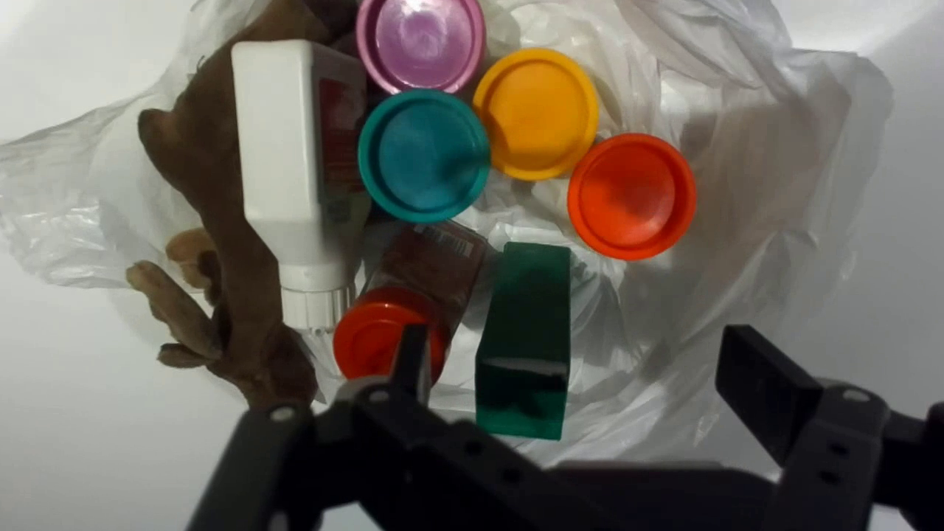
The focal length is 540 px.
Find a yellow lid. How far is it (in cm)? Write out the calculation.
Pixel: (535, 105)
Edges: (518, 52), (560, 175)
Span in pixels = √((560 − 518)² + (175 − 52)²) = 130 px
Real span ≈ 5.0 cm
Distance = focal length × real span / span in pixels = 540 × 5.0 / 130 = 20.8 cm
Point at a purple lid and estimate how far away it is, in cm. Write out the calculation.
Pixel: (421, 35)
Edges: (358, 46), (484, 46)
Span in pixels = 484 − 358 = 126 px
Real span ≈ 4.9 cm
Distance = focal length × real span / span in pixels = 540 × 4.9 / 126 = 21.0 cm
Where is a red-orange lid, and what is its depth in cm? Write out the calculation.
Pixel: (630, 196)
Edges: (575, 226), (689, 168)
Span in pixels = √((689 − 575)² + (226 − 168)²) = 128 px
Real span ≈ 5.0 cm
Distance = focal length × real span / span in pixels = 540 × 5.0 / 128 = 21.1 cm
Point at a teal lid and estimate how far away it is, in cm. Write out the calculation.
Pixel: (424, 153)
Edges: (424, 90), (424, 223)
Span in pixels = 223 − 90 = 133 px
Real span ≈ 4.9 cm
Distance = focal length × real span / span in pixels = 540 × 4.9 / 133 = 19.9 cm
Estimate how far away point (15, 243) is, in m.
0.290
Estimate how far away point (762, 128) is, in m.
0.222
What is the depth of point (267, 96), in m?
0.198
